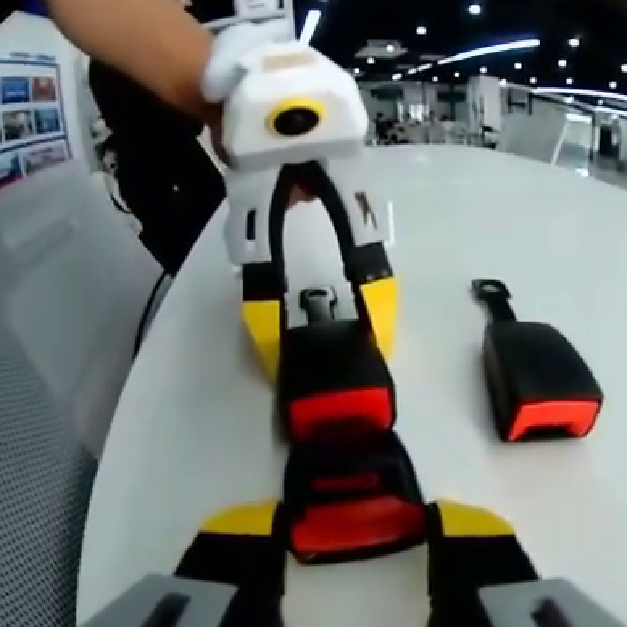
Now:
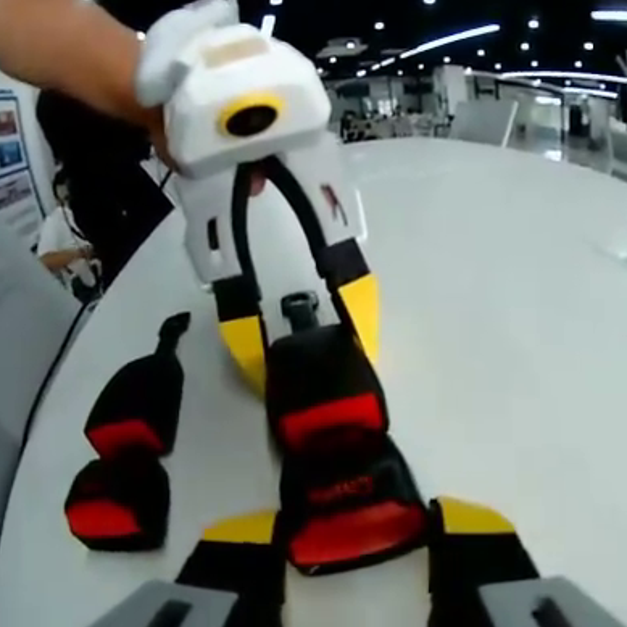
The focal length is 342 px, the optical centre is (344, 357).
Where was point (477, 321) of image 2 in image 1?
[610, 325]
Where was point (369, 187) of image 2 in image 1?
[451, 190]
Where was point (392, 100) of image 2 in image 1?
[425, 106]
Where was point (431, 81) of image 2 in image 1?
[464, 90]
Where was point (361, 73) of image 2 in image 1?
[397, 76]
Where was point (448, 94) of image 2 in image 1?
[484, 104]
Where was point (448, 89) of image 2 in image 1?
[484, 99]
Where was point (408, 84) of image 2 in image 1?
[441, 91]
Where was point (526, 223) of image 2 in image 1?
[608, 243]
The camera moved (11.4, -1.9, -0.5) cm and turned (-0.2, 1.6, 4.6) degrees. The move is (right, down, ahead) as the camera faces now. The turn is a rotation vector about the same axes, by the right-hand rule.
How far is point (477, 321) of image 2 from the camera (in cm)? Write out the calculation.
Match in image 1: (610, 325)
Lens distortion: too large to triangulate
Depth ≈ 22.5 cm
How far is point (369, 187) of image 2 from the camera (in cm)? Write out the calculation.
Match in image 1: (451, 190)
Lens distortion: too large to triangulate
Depth ≈ 57.6 cm
